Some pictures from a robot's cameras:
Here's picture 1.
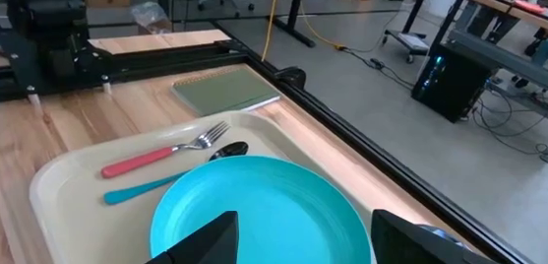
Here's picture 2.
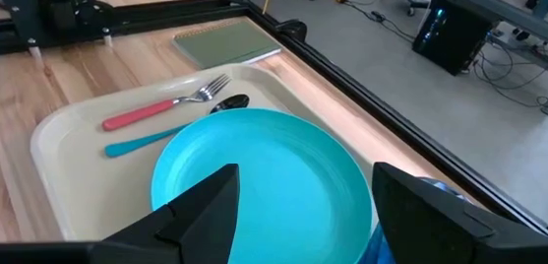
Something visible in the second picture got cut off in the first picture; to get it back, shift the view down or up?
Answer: down
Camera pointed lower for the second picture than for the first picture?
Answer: yes
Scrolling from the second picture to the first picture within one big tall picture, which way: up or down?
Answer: up
